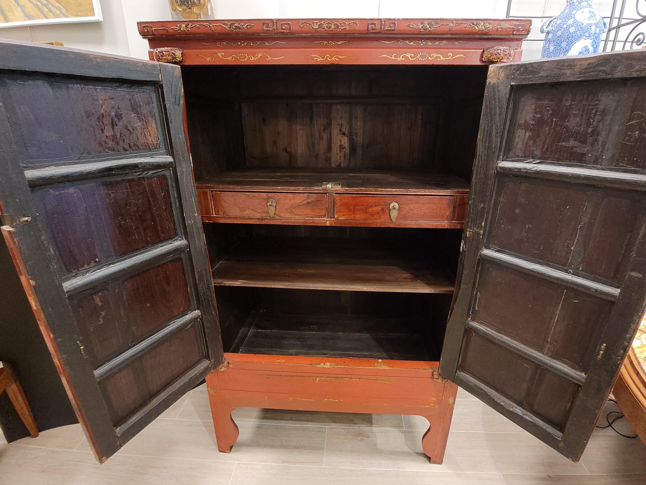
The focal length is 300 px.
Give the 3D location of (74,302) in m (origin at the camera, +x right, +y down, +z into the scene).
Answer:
(-0.63, 0.15, 0.80)

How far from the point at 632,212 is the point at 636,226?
3 centimetres

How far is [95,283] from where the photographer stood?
31.9 inches

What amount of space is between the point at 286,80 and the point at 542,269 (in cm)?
132

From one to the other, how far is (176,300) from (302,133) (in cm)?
95

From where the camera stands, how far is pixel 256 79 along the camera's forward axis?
1428 millimetres

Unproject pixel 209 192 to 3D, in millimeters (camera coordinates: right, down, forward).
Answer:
(-406, -182, 1080)

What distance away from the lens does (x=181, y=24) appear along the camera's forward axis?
893mm

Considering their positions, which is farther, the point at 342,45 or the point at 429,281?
the point at 429,281

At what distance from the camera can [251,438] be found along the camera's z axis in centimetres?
149

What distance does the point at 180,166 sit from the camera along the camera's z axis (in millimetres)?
924

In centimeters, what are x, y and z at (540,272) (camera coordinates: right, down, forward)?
(61, 8, 81)

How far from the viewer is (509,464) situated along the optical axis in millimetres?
1329

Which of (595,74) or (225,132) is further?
(225,132)

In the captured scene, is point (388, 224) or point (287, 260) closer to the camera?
point (388, 224)

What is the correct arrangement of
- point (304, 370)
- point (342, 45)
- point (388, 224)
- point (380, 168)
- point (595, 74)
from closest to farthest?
1. point (595, 74)
2. point (342, 45)
3. point (388, 224)
4. point (304, 370)
5. point (380, 168)

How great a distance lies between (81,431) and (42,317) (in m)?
1.29

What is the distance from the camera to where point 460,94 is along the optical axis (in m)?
1.20

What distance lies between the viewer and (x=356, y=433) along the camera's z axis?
1.50 metres

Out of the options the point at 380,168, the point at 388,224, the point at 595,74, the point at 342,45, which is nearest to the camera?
the point at 595,74

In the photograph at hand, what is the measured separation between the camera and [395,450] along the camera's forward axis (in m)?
1.41

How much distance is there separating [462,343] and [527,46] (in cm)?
143

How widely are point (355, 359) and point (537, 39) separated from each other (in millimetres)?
1692
